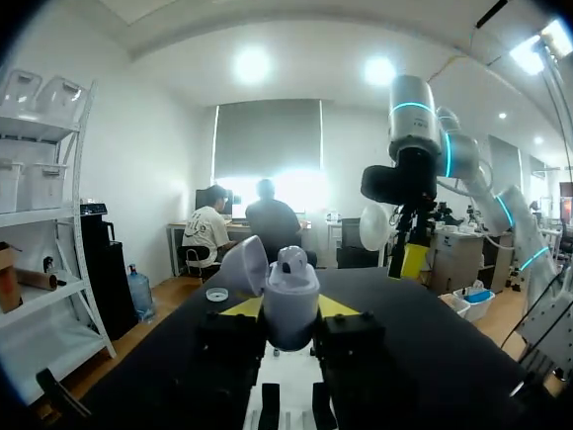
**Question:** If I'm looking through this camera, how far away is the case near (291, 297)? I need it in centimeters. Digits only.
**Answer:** 8.5

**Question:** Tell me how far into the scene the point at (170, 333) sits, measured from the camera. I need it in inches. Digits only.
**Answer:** 12.5

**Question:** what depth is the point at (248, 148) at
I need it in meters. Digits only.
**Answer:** 2.921

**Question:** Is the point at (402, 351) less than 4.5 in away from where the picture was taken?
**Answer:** no

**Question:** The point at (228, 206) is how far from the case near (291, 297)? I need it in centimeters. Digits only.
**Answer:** 277.0

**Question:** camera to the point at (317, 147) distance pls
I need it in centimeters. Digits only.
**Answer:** 282.5

